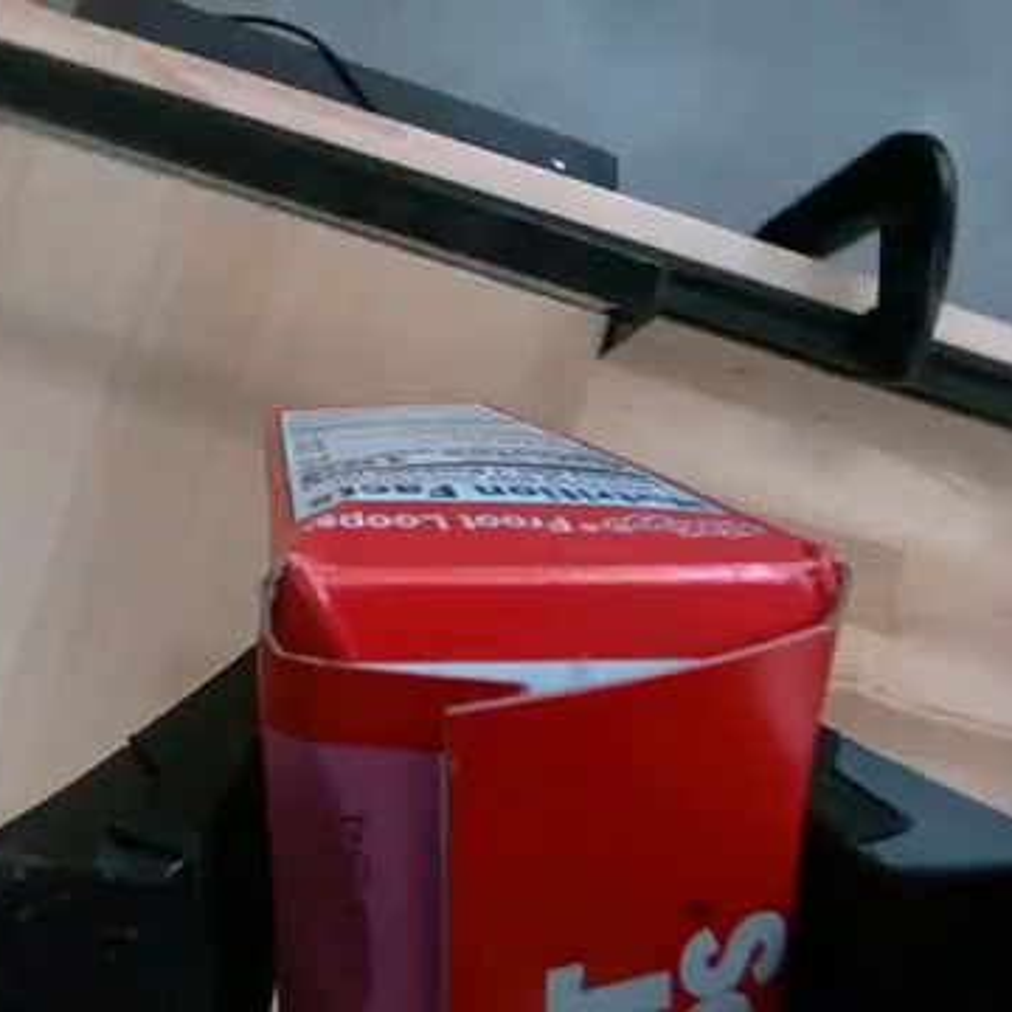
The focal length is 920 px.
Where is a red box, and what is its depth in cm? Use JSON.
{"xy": [546, 650], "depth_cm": 6.1}
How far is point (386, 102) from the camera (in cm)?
70.8
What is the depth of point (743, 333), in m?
0.360
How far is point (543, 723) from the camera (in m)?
0.061
